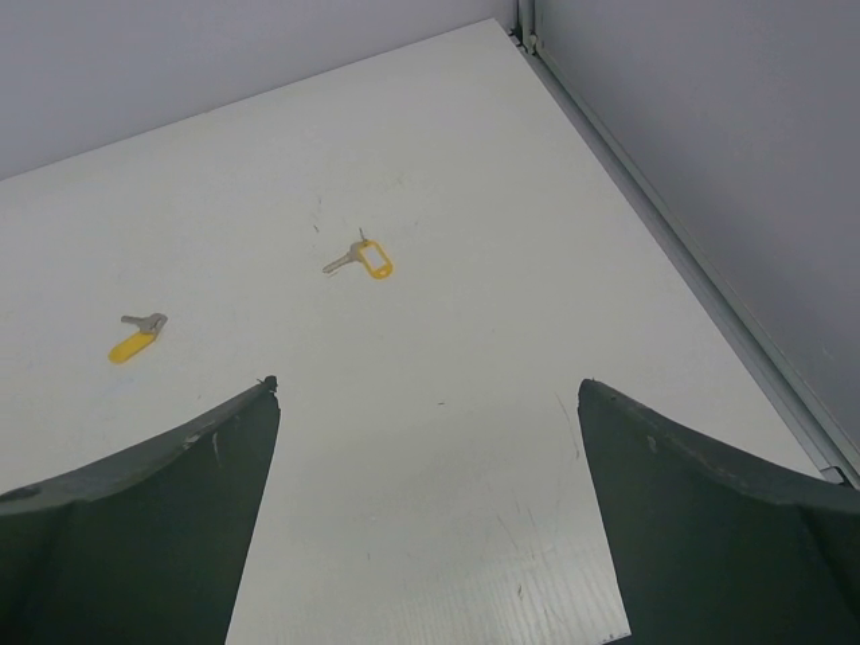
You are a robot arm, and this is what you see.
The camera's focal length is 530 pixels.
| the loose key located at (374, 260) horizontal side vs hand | Left |
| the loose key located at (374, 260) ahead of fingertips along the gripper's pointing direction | 286 mm |
